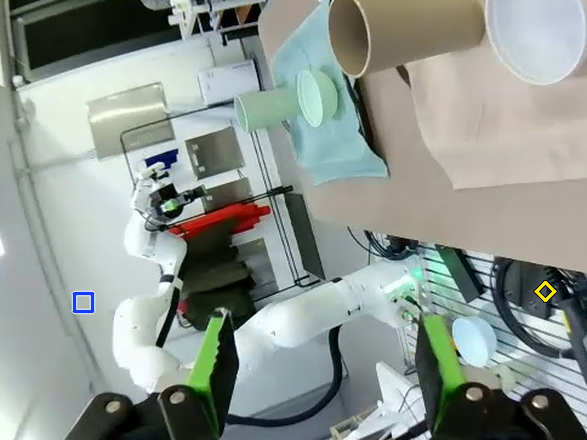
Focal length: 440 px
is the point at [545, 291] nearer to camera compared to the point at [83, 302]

Yes

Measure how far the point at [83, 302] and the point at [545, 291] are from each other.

Just about 4.41 meters.

